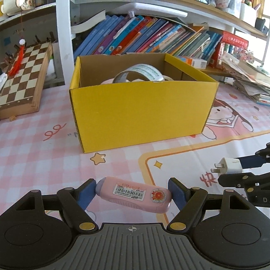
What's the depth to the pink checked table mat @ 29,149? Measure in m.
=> 0.248 meters.
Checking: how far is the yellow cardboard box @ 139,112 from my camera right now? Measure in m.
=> 0.225 meters.
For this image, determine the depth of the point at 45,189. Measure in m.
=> 0.192 meters.
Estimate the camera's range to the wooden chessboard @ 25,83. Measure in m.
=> 0.324 meters.
